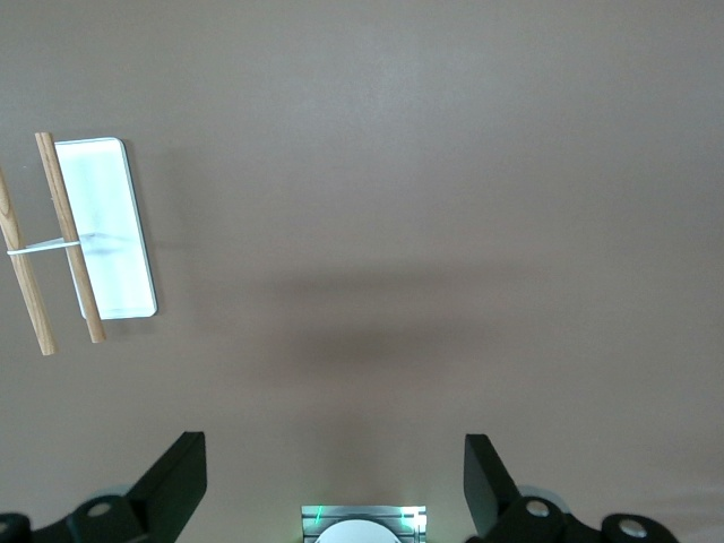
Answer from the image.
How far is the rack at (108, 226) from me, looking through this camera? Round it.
About 59 centimeters.
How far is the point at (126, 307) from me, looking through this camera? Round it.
About 62 centimeters.
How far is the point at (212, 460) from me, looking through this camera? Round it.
About 69 centimeters.
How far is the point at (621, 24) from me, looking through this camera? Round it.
About 51 centimeters.
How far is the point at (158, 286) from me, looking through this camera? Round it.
About 61 centimeters.
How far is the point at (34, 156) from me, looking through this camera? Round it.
About 57 centimeters.
